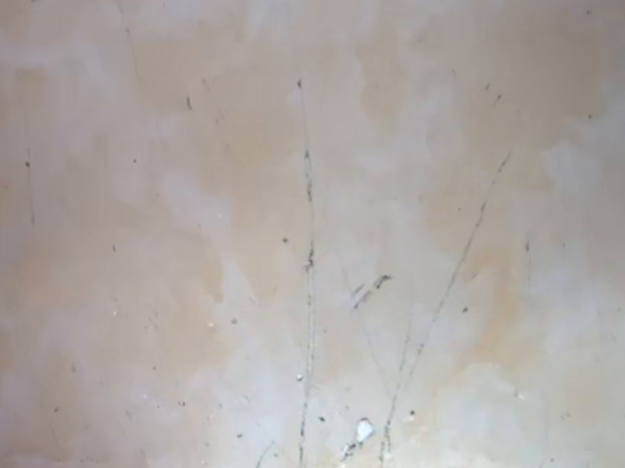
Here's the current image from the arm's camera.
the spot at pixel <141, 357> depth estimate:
20.2cm.
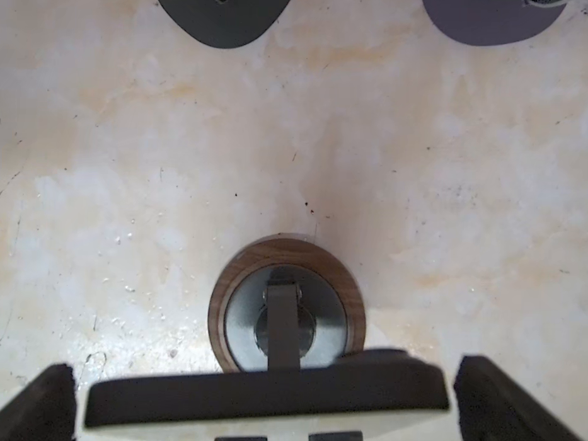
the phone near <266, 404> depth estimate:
7.8cm.
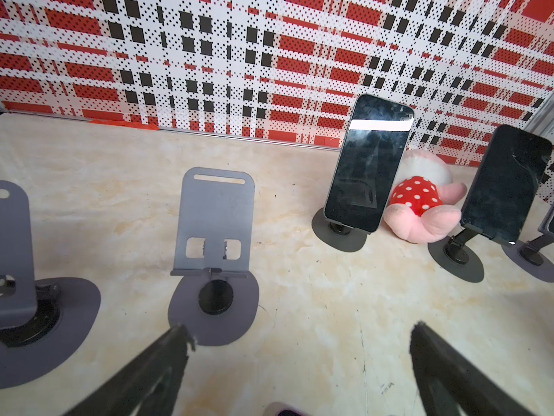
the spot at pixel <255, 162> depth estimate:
43.7cm.
